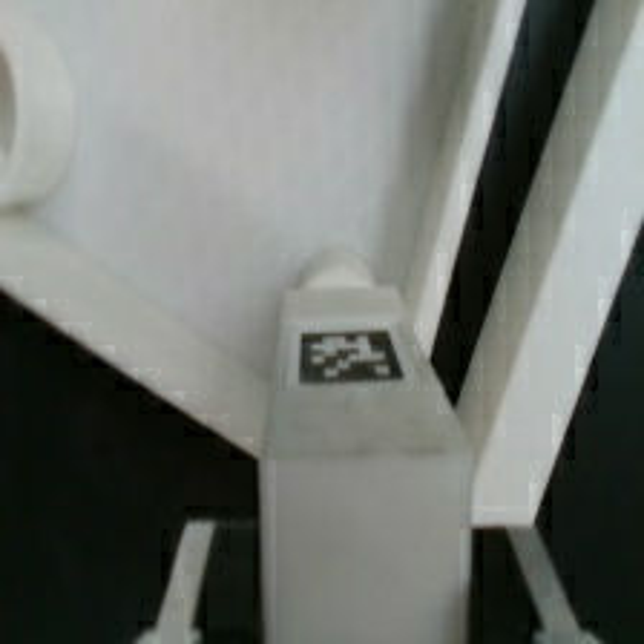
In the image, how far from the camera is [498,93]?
142 millimetres

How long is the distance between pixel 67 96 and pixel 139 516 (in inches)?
3.47

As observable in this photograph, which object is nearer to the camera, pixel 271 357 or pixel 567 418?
pixel 567 418

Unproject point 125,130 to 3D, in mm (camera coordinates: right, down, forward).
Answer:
(-69, -36, 157)

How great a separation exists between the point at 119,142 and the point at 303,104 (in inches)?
2.51

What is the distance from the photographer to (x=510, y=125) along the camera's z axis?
0.158 m

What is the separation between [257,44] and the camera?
153mm

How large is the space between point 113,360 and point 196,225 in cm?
3.7

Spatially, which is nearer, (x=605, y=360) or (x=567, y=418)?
(x=567, y=418)

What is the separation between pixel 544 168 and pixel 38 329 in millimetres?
182

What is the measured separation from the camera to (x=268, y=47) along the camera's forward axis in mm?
154

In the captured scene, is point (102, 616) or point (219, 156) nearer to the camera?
point (219, 156)

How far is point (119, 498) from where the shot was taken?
0.566ft

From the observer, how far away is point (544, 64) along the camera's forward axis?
0.510 ft

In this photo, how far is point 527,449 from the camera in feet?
0.470

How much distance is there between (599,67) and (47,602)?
0.224 meters

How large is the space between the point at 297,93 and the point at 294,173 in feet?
0.050

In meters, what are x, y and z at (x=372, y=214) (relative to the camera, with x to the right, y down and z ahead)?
(0.016, -0.020, 0.160)

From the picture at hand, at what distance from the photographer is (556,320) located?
5.48 inches

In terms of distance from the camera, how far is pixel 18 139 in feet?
0.448

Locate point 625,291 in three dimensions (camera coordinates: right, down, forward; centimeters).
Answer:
(10.8, -0.5, 16.4)
